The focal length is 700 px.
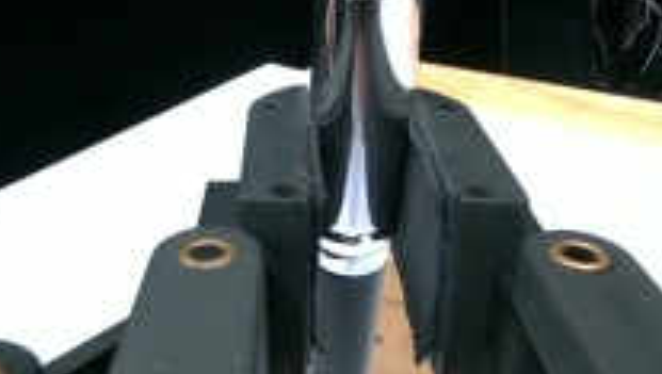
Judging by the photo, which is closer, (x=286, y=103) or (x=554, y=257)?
(x=554, y=257)

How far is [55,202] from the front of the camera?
47.1 centimetres

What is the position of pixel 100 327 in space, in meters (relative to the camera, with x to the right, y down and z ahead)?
(-0.114, 0.069, 0.345)

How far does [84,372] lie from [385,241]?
4.8cm

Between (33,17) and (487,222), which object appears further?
(33,17)

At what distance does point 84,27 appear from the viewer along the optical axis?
128.5 cm

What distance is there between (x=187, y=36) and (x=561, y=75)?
0.847 m

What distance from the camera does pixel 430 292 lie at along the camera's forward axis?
0.085m

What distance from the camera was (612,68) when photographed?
1812 millimetres

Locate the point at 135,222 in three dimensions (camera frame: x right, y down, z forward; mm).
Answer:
(-122, 21, 431)

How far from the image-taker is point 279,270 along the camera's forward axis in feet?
0.254

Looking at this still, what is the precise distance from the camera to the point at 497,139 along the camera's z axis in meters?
0.450

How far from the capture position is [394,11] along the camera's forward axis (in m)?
0.083

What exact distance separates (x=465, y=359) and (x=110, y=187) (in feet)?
1.403

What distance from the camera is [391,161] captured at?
3.72 inches

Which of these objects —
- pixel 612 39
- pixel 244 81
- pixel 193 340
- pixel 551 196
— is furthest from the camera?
pixel 612 39

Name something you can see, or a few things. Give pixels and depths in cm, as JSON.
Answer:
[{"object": "upright makeup brush", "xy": [353, 103], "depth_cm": 8.9}]

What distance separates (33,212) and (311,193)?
43.3 centimetres
